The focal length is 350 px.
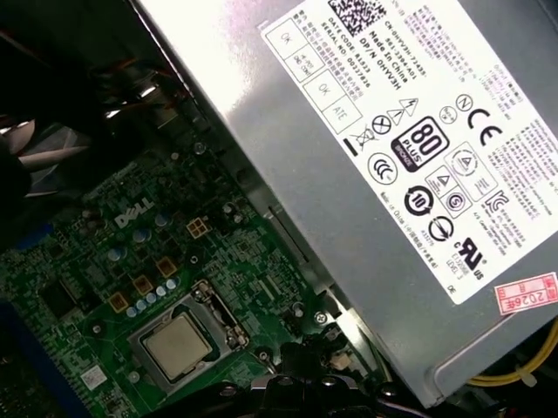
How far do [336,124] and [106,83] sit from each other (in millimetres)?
128

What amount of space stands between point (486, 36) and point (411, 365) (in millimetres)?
78

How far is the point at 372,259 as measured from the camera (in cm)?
7.9

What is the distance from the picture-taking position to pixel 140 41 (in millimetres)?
143

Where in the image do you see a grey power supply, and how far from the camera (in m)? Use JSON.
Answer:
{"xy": [391, 174], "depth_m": 0.079}

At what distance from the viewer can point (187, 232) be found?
0.218m

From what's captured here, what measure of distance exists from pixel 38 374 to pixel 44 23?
19.4 centimetres

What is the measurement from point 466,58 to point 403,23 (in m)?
0.017

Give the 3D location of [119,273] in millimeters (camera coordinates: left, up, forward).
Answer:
(100, -37, 217)

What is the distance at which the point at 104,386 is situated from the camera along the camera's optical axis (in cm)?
21.7

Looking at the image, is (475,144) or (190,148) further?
(190,148)

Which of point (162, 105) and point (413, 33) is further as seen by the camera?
point (162, 105)

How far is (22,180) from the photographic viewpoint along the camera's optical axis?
0.126 metres

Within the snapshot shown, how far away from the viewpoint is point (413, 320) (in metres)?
0.079

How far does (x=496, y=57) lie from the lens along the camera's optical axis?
0.080 m

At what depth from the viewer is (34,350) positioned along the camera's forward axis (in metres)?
0.210

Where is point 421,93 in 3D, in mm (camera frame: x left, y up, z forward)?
(-33, 28, 79)

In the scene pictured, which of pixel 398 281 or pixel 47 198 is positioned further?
pixel 47 198
